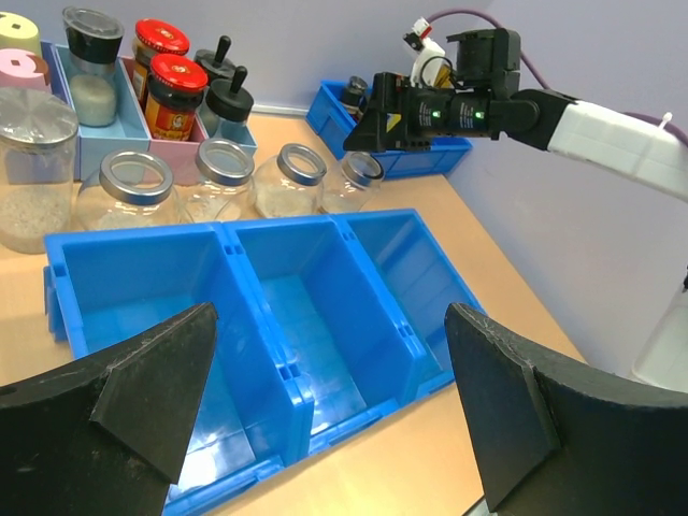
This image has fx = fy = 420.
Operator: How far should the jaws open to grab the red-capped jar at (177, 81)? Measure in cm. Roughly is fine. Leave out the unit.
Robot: 6
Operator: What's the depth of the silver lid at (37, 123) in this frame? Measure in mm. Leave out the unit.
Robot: 338
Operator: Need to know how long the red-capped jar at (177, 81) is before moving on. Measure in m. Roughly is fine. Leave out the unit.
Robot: 0.10
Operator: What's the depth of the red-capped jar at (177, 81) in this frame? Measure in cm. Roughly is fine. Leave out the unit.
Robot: 49
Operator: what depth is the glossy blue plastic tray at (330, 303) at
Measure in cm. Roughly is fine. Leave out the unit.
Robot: 54
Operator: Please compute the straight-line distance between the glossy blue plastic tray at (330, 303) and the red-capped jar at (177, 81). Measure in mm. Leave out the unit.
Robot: 320
